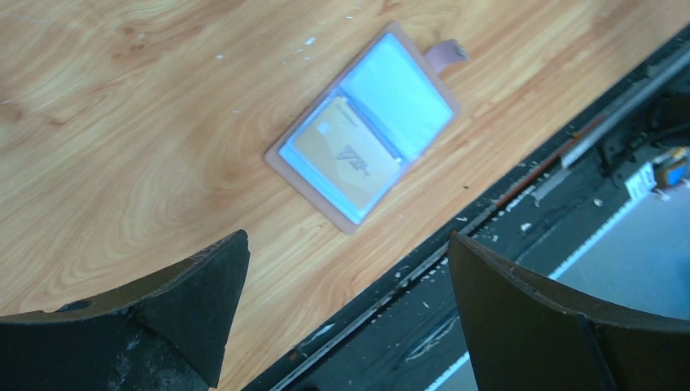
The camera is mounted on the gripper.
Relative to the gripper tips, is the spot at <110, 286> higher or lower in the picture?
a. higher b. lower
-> b
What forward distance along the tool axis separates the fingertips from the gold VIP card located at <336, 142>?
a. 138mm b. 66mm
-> a
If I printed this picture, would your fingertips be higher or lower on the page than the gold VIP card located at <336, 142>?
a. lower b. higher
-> a
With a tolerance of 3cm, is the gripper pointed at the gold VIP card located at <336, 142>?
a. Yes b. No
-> b
